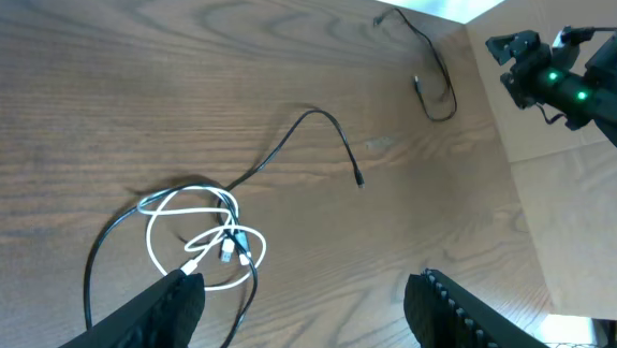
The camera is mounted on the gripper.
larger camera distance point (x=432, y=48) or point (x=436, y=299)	point (x=432, y=48)
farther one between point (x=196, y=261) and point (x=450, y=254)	point (x=450, y=254)
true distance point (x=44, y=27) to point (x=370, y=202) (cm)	48.7
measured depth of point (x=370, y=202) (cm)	58.6
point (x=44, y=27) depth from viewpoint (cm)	35.5
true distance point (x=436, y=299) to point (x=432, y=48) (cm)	86.2
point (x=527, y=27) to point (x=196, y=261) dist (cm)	94.1
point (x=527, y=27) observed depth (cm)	85.8
